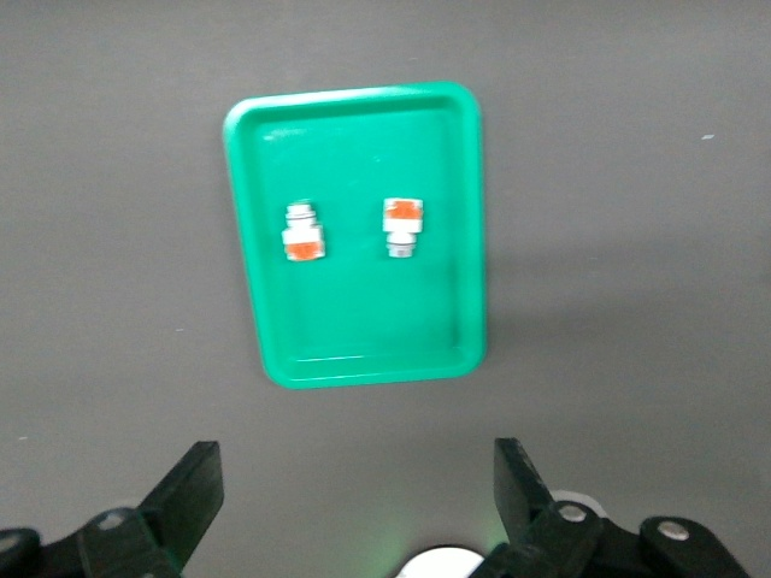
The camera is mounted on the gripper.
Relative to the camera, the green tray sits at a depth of 57.0 cm.
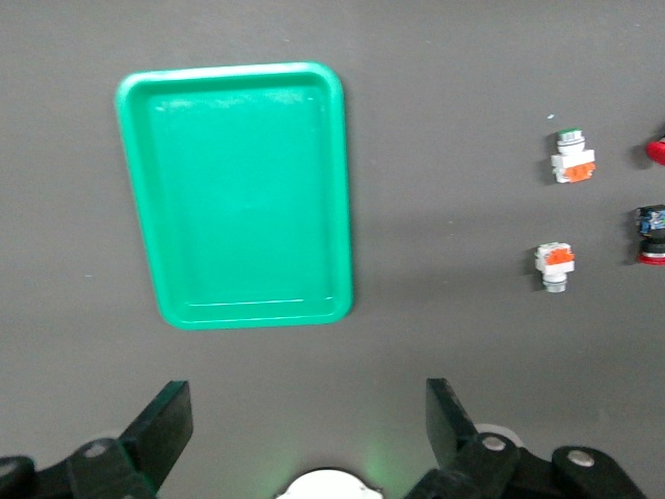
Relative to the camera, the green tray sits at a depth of 50.9 cm.
